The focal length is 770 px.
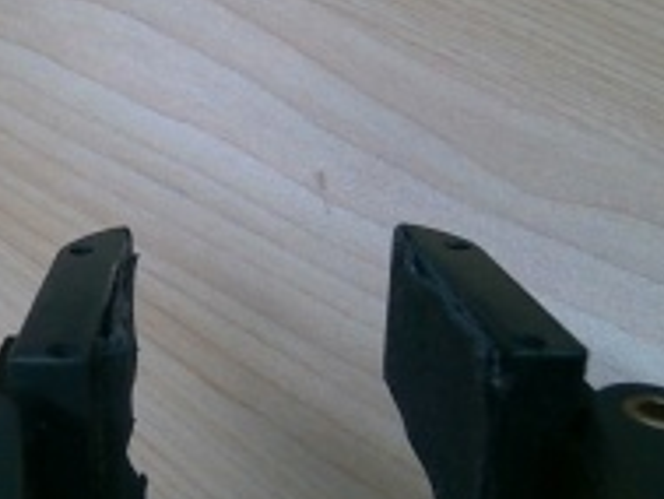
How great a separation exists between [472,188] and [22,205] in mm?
95

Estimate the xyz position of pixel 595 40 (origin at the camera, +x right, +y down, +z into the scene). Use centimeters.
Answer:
(5.5, -4.5, 17.5)

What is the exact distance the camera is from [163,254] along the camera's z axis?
6.11 inches

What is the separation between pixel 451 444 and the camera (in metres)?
0.084

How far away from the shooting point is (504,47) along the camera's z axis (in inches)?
6.85

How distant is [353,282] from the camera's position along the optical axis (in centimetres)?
15.3

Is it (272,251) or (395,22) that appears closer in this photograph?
(272,251)

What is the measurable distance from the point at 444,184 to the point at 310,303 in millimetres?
37

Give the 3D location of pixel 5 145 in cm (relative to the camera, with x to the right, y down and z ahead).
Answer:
(-7.5, -2.4, 16.5)

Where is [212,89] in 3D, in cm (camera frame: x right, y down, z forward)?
(-2.7, -3.6, 17.0)

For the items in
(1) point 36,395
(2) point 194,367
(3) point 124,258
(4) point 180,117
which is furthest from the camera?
(4) point 180,117

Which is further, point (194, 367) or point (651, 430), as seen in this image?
point (194, 367)

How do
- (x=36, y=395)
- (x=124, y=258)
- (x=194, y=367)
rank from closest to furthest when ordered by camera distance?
(x=36, y=395)
(x=124, y=258)
(x=194, y=367)

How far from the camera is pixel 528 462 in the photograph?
7.7cm

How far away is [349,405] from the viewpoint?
144 mm

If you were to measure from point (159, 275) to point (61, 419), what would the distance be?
0.085m

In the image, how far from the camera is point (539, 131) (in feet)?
0.545

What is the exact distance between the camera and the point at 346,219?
0.158m

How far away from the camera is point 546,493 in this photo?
7.8cm

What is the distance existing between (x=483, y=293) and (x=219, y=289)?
0.255 ft

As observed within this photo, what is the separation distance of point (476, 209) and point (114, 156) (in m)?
0.077

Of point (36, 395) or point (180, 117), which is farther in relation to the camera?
point (180, 117)
